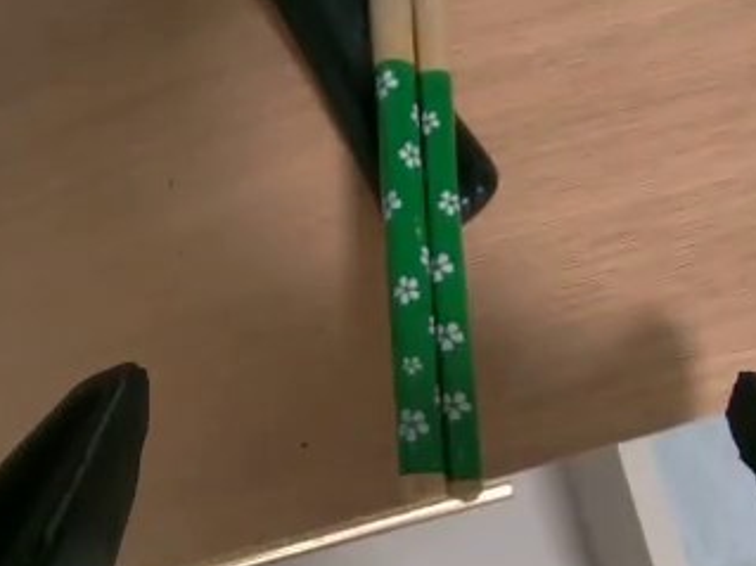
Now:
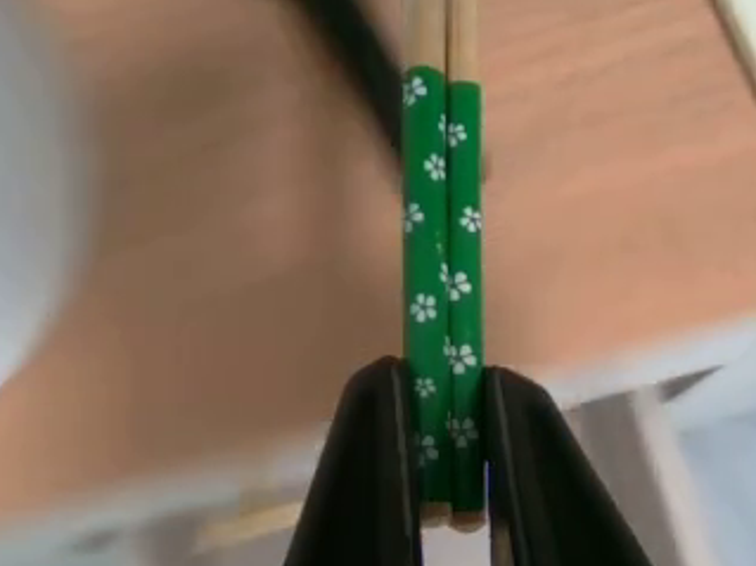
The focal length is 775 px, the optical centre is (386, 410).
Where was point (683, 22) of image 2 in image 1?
out of view
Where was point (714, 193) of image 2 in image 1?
out of view
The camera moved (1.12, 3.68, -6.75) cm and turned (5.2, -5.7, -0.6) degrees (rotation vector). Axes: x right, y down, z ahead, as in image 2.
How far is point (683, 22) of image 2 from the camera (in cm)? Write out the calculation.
Same point in image 1: out of view, so can't triangulate
Estimated depth: about 23.6 cm
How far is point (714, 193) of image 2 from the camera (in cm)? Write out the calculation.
Same point in image 1: out of view, so can't triangulate
Estimated depth: about 22.4 cm
